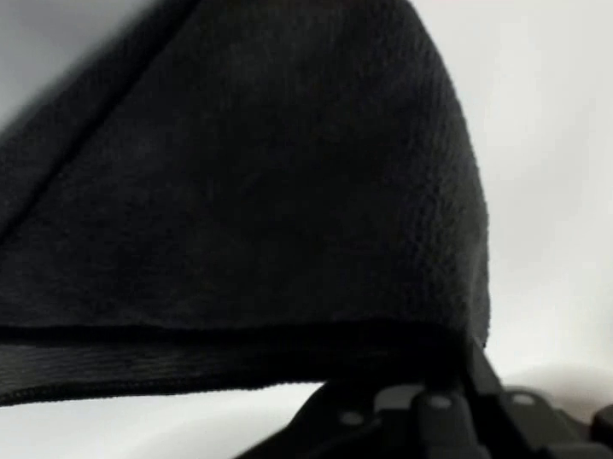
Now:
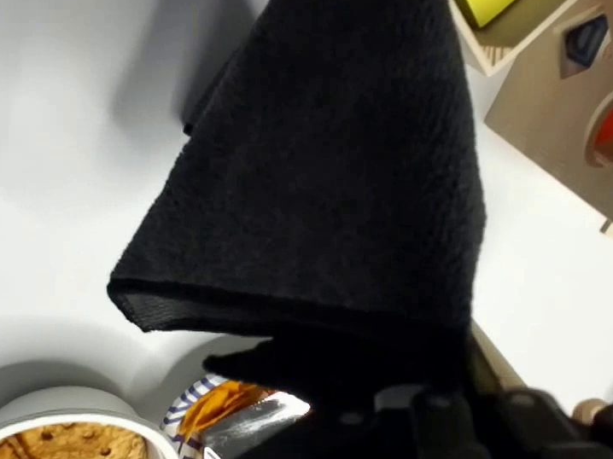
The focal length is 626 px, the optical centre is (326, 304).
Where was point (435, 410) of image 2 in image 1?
on the gripper
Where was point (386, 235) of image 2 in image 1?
moved
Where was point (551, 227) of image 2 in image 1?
out of view
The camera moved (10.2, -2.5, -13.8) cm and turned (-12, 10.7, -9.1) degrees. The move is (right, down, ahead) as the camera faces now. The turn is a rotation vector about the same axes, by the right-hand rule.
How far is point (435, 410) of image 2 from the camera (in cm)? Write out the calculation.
In image 1: it moves with the camera, so can't triangulate
Depth ≈ 12.3 cm
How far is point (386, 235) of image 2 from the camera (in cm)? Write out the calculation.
In image 1: it moved, so can't triangulate
Depth ≈ 15.7 cm
